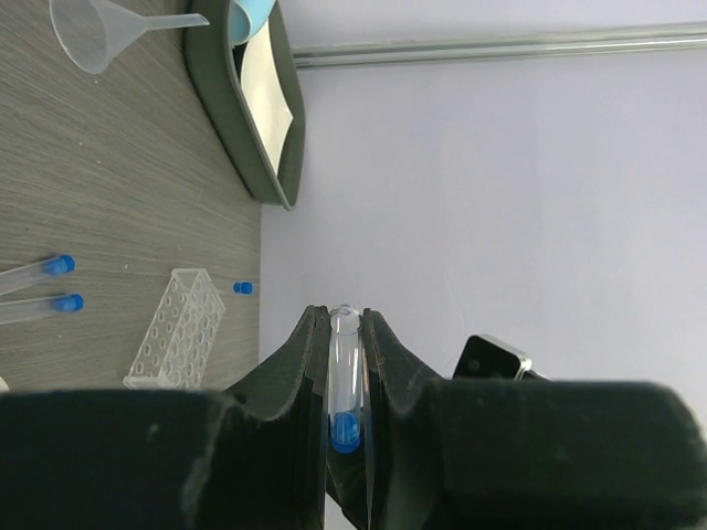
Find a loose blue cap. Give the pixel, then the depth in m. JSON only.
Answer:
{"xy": [244, 288], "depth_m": 0.443}

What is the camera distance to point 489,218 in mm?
774

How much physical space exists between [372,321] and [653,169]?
83.1 cm

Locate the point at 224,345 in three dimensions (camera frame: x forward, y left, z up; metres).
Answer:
(0.600, 0.180, -0.108)

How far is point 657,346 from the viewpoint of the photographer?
2.360 feet

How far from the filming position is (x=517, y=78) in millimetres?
797

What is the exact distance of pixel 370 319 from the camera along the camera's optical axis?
0.435ft

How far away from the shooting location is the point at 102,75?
354 millimetres

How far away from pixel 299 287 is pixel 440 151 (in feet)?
1.178

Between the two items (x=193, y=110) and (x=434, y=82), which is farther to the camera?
(x=434, y=82)

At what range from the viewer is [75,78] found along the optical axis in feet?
1.065

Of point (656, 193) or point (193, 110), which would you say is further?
point (656, 193)

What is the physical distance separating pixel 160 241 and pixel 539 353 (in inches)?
24.41

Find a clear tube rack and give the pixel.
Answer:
(177,329)

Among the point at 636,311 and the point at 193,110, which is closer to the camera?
the point at 193,110

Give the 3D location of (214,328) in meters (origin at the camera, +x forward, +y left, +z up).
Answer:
(0.491, 0.159, -0.069)

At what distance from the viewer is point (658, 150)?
2.475 ft

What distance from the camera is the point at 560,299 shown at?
745 mm

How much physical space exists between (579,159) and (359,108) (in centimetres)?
41.1
